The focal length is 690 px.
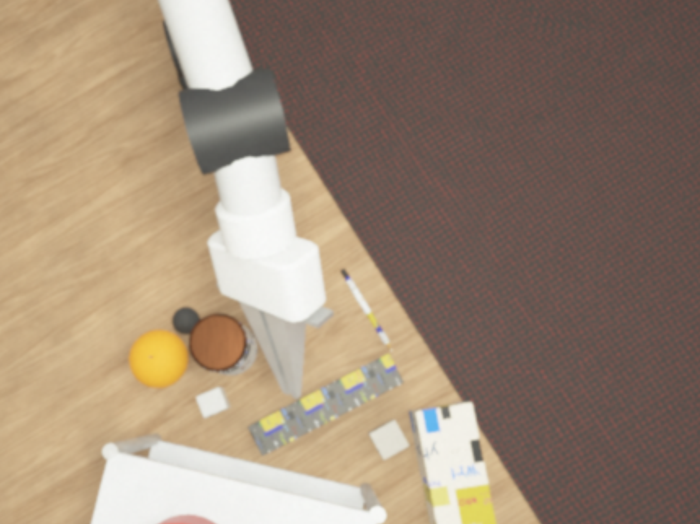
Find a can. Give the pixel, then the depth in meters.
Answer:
(222, 344), 0.750 meters

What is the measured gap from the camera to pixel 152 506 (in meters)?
0.65

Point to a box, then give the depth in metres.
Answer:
(458, 500), 0.779 metres

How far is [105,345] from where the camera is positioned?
86.4 cm

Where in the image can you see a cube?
(388, 438)

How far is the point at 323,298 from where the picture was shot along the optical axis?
0.61m

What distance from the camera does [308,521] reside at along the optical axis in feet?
2.15

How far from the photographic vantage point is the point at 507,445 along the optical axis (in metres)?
1.56

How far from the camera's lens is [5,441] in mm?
835

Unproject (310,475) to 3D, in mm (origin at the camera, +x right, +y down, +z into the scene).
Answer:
(-50, 264, 840)

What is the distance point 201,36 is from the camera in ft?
1.71

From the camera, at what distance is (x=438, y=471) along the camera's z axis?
78.4 centimetres
